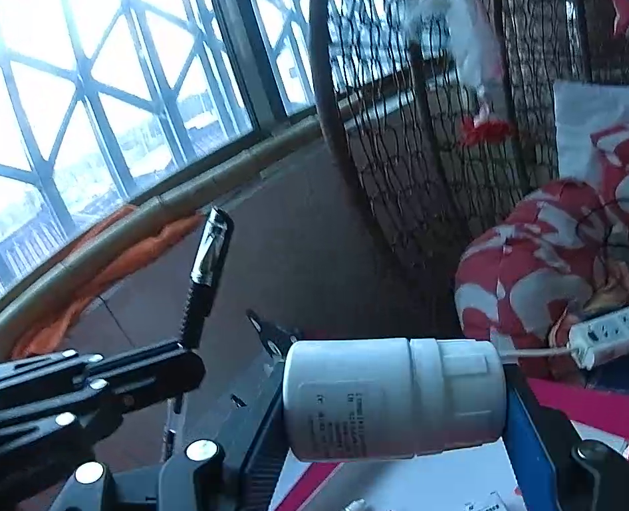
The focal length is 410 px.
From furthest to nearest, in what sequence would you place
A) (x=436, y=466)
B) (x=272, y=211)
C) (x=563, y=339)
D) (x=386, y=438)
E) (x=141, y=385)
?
(x=272, y=211)
(x=563, y=339)
(x=436, y=466)
(x=141, y=385)
(x=386, y=438)

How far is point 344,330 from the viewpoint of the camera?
2.390ft

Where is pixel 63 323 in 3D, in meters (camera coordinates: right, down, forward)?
(-0.305, 0.076, 0.418)

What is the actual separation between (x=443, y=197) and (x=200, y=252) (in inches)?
19.99

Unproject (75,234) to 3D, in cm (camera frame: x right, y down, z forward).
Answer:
(-40.3, -3.6, 59.8)

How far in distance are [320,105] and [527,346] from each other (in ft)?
1.249

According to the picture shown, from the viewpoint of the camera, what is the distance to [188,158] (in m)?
0.735

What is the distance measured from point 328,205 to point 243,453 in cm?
63.1

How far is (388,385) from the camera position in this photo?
95mm

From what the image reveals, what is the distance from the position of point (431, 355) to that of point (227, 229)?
108mm

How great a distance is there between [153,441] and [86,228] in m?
0.329

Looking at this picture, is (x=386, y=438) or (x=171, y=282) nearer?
(x=386, y=438)

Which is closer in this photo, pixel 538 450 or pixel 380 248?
pixel 538 450

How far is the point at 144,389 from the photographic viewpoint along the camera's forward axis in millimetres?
147

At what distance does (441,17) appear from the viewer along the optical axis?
0.506 metres

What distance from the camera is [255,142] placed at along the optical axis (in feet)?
2.462

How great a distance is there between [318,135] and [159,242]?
349 mm

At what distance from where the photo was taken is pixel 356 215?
0.505 metres

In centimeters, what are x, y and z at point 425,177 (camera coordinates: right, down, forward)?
(16.6, -12.1, 59.9)

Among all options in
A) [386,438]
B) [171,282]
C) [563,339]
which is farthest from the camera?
[171,282]

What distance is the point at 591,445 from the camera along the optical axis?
66 millimetres

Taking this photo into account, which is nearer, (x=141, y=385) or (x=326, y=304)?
(x=141, y=385)

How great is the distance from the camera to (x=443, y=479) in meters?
0.350
